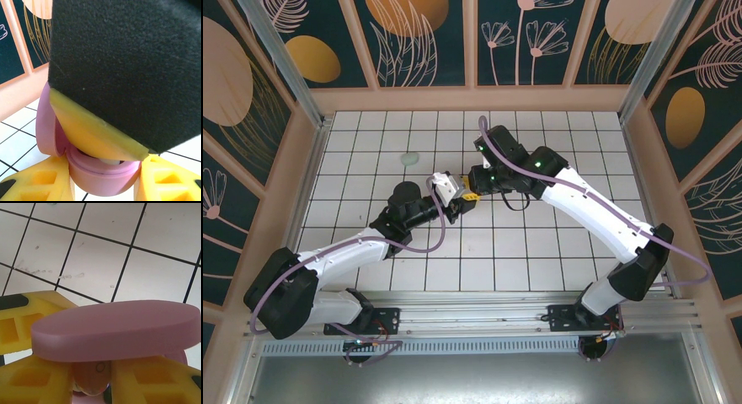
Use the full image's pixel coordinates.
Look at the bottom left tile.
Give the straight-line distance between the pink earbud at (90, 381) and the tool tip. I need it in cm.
It's 1.1 cm.

